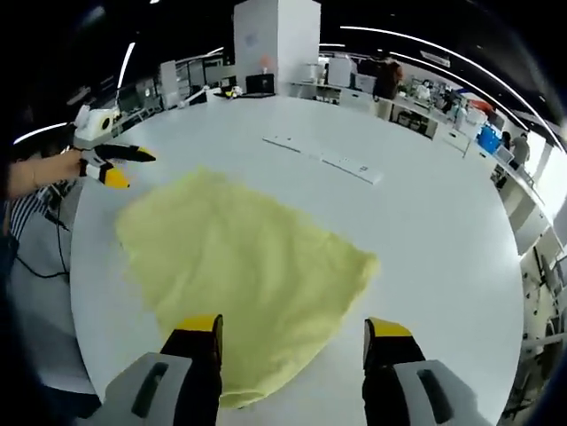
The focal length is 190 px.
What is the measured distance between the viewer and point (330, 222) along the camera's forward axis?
0.811ft

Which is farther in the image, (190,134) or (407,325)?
(190,134)

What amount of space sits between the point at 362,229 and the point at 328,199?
0.237ft

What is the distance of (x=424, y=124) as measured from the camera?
3.06 m

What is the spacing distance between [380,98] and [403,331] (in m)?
2.30

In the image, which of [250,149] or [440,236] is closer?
[440,236]

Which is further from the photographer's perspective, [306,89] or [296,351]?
[306,89]

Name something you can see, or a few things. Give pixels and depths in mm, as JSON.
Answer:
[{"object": "strip", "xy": [326, 159], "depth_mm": 365}]

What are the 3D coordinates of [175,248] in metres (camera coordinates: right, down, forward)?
(-0.150, 0.023, 0.213)

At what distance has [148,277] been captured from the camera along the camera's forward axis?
183 millimetres

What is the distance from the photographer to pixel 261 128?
50.4 centimetres

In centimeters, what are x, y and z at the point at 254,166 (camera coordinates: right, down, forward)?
(-6.9, -12.5, 34.4)

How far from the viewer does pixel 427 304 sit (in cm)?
16.5

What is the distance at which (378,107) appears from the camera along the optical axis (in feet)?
5.62

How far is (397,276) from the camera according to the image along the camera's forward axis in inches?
7.58

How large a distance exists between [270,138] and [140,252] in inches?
15.58

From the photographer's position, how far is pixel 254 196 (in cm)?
27.5

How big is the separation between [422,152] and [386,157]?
0.21m
